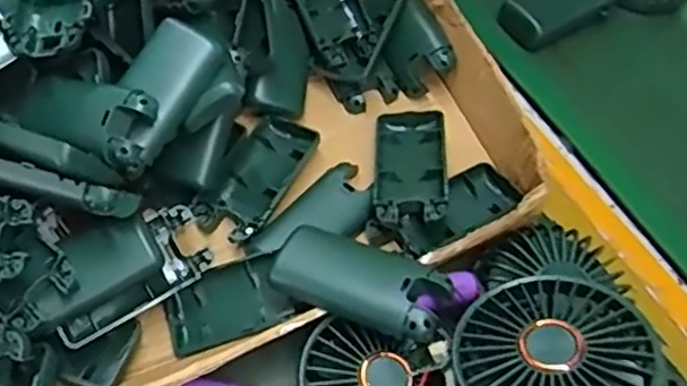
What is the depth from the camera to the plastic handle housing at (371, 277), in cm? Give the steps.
Edges: (274, 258), (436, 318)
True size parallel to the image plane ≈ 9.1 cm
Size in the image = √((436 - 274)² + (318 - 258)²) = 173 px
Focal length ≈ 710 px
Depth = focal length · true size / size in the image = 710 · 9.1 / 173 = 37.3 cm
